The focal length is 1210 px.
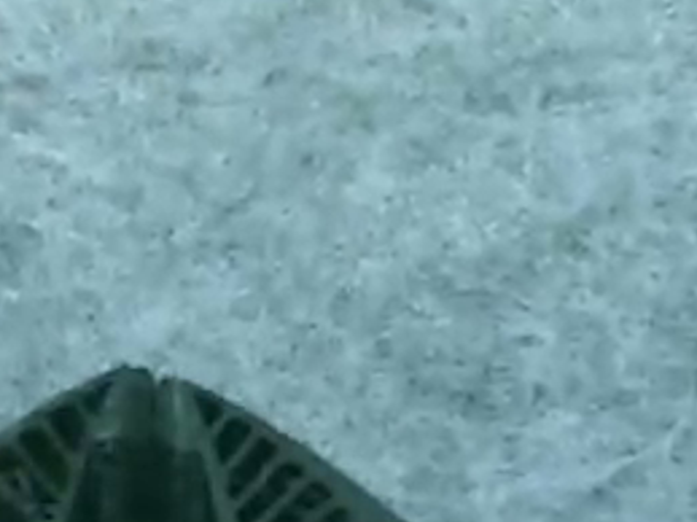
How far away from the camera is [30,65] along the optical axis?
16.7cm

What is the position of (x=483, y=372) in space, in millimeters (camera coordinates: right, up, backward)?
(17, -15, -163)

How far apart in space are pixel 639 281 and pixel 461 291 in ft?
0.08

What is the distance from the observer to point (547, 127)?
17.2 cm

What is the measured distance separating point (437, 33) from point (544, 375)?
0.05 meters

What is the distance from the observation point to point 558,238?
0.551 feet

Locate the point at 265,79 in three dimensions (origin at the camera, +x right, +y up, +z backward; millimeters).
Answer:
(-12, 26, -170)

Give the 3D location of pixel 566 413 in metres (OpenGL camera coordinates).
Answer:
(0.028, -0.020, -0.163)

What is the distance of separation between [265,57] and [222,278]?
0.03 metres

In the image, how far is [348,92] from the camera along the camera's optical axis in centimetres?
17.1

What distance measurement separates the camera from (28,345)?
159mm

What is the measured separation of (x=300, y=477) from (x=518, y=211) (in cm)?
7.1

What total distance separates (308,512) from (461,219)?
7.2 centimetres

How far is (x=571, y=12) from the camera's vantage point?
17.6 centimetres

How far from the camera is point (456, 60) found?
173 mm

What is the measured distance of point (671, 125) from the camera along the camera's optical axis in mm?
174

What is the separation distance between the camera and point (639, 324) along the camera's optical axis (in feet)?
0.55
